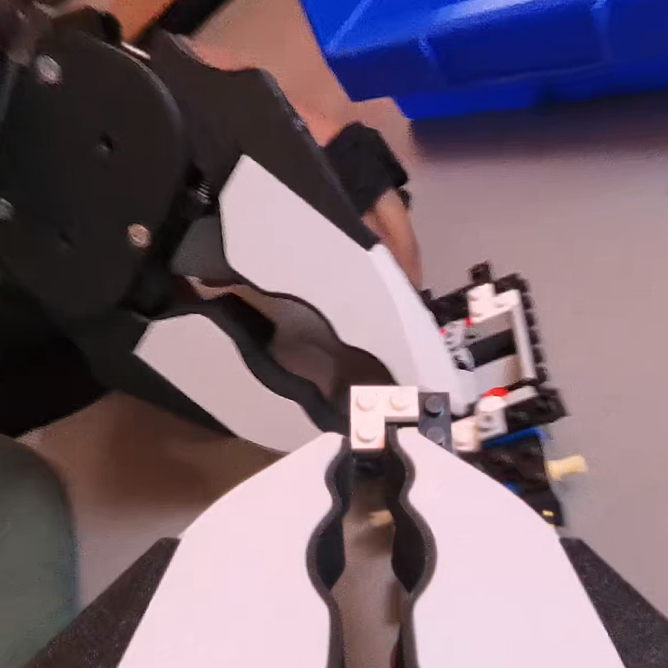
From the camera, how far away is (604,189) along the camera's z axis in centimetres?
23.1

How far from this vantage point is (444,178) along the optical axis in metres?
0.294

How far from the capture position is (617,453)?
0.524 feet

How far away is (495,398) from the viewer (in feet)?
0.554

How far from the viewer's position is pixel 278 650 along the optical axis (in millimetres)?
69

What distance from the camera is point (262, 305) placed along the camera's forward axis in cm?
31.3

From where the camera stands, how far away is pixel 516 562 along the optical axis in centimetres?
8.3

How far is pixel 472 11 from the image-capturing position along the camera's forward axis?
10.05 inches
